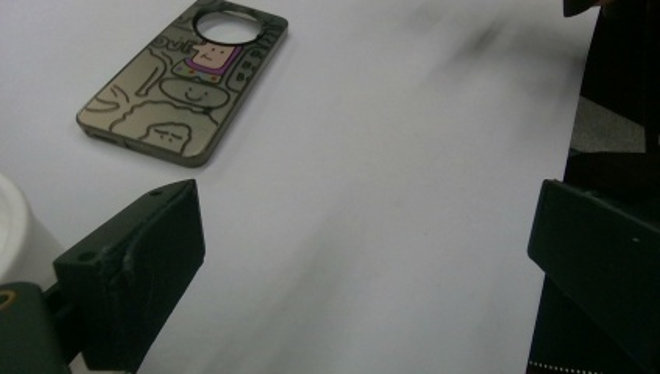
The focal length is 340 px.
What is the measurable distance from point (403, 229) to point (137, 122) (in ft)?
0.546

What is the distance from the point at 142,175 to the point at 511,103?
279 mm

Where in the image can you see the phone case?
(182, 89)

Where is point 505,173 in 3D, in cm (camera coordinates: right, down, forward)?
(12.2, -0.9, 23.1)

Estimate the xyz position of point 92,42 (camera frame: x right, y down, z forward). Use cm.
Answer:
(-17.2, -10.5, 24.4)

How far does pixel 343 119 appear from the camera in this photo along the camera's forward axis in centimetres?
23.9

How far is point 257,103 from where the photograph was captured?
0.234m

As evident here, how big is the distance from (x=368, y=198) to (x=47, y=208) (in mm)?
168

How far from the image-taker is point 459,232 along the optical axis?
0.197 metres

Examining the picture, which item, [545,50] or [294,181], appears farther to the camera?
[545,50]

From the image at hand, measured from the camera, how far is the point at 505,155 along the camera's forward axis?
0.794 ft

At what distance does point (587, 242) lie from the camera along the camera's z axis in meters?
0.073

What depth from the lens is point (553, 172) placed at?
0.239 metres

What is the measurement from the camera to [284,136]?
220 millimetres

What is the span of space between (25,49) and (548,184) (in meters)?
0.316

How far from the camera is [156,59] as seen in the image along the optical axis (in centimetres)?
22.6

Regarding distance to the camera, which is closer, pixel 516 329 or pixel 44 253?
pixel 44 253

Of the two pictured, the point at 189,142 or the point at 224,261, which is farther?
the point at 189,142
